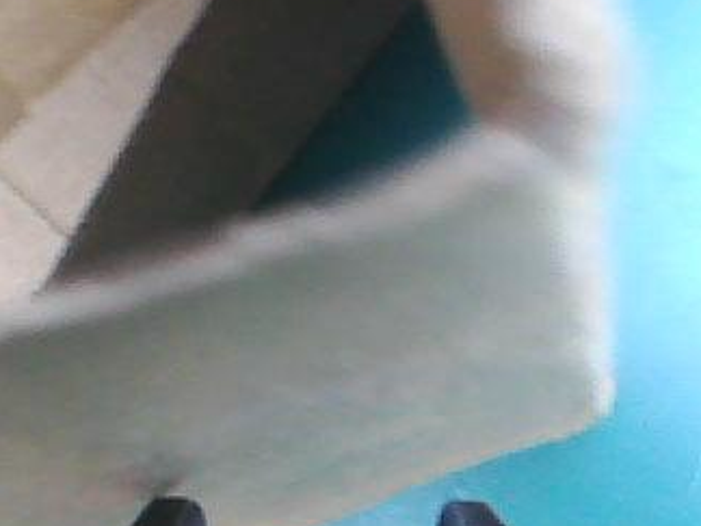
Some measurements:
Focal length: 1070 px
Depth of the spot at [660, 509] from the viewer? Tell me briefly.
21 cm from the camera.

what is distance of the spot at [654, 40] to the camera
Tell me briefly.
Roughly 22 cm.

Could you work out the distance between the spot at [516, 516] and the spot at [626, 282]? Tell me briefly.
I'd say 5 cm.

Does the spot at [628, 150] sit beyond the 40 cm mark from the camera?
No

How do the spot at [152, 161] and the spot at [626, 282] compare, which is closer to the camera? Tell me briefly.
That would be the spot at [626, 282].

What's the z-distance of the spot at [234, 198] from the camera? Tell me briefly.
Maybe 24 cm.

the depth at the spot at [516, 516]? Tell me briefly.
I'd estimate 22 cm.

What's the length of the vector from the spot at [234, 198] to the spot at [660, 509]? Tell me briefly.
I get 11 cm.

